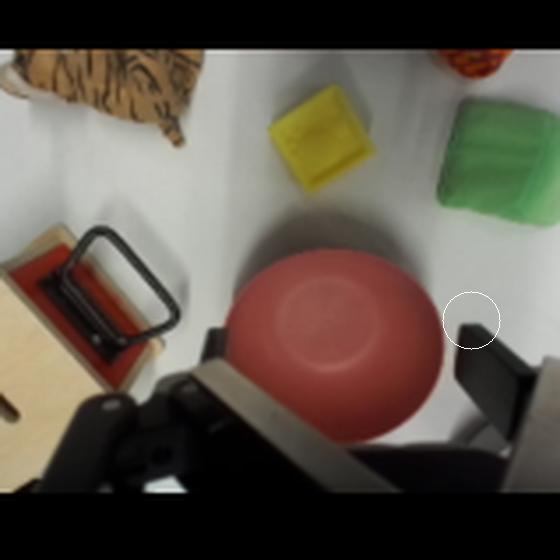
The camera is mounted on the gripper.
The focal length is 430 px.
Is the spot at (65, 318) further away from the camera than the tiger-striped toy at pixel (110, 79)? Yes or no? Yes
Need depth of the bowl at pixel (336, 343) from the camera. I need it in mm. Approx. 394 mm
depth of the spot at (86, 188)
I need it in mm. Approx. 362 mm
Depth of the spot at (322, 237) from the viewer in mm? Approx. 369 mm
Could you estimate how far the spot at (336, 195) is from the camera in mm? Approx. 357 mm
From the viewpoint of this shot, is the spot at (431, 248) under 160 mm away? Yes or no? No
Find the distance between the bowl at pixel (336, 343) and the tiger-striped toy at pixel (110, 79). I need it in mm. Approx. 278 mm
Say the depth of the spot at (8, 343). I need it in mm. Approx. 294 mm
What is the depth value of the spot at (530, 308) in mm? Approx. 384 mm
